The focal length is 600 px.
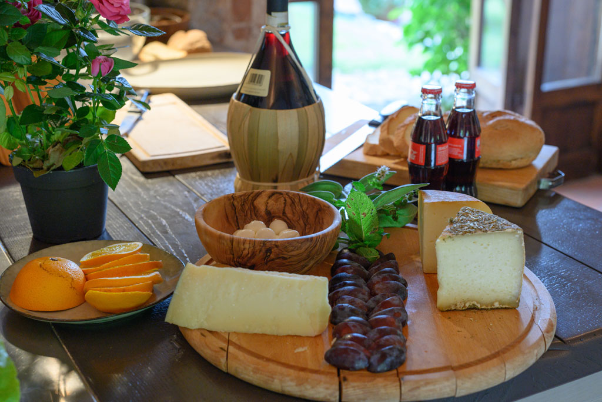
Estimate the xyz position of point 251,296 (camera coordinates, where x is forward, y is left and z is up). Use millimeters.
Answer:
(771, 63, -122)

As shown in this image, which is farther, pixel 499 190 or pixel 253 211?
pixel 499 190

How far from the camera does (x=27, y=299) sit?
805 mm

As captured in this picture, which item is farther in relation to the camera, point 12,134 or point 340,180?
point 340,180

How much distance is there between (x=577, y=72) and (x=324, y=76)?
5.31 feet

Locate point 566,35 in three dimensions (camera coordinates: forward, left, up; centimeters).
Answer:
(361, -160, 100)

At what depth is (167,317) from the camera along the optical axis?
0.79 meters

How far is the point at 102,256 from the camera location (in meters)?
0.89

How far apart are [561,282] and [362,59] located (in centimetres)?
510

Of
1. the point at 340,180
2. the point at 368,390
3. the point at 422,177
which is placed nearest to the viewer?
the point at 368,390

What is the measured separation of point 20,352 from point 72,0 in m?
0.51

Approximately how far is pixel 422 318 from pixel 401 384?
0.15 meters

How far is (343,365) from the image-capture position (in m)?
0.70

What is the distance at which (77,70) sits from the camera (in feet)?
2.98

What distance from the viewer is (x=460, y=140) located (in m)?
1.16

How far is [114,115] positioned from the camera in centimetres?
101

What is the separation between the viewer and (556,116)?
3.69m

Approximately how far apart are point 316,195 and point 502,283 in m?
0.36

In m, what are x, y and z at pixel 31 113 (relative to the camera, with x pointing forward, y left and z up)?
(0.90, 0.40, 0.13)

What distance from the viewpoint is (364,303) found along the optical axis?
2.60 feet

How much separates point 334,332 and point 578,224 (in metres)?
0.69

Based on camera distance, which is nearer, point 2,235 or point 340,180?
point 2,235

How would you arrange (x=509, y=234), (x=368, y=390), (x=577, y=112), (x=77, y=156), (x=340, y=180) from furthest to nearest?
(x=577, y=112)
(x=340, y=180)
(x=77, y=156)
(x=509, y=234)
(x=368, y=390)
